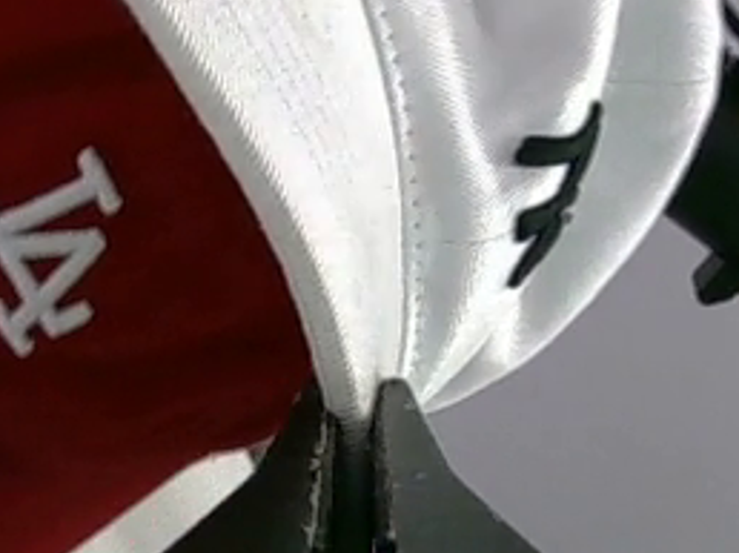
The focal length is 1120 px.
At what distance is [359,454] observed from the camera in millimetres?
116

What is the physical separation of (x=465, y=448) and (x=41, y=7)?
65.3 cm

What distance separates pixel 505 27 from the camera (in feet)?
0.526

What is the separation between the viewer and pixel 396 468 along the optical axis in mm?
111

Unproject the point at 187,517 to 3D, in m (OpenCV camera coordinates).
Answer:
(-0.097, 0.129, 0.600)

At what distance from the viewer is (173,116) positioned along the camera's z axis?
6.55 inches

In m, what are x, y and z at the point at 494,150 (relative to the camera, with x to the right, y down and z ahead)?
(0.017, -0.017, 0.154)

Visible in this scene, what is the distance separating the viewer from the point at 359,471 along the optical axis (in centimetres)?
11.1

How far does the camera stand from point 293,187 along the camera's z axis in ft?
0.421

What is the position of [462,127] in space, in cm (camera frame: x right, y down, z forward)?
(1.2, -2.0, 15.1)

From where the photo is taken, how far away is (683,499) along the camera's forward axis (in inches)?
31.11

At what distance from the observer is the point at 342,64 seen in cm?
14.2

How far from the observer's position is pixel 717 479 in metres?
0.782
